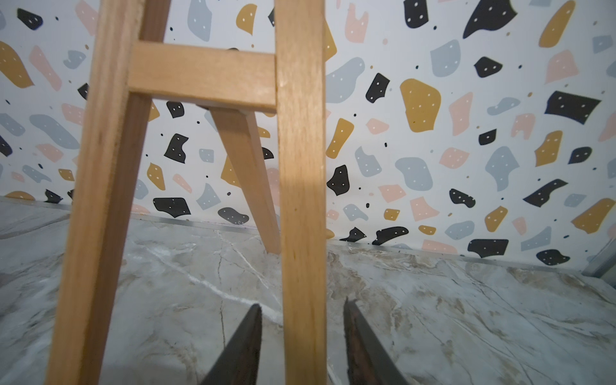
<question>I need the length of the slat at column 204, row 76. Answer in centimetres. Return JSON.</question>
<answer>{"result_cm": 6.0}</answer>
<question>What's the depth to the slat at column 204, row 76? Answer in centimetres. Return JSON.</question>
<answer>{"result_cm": 8.4}</answer>
